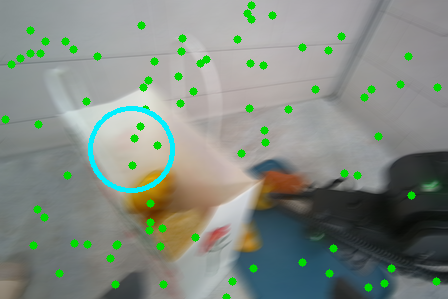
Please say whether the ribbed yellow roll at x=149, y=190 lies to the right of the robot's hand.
No.

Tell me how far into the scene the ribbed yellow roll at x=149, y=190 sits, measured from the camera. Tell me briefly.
37 cm.

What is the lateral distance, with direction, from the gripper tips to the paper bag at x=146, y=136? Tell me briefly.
Estimate: 15 cm left.

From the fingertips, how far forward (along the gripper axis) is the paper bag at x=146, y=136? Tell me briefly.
25 cm ahead.

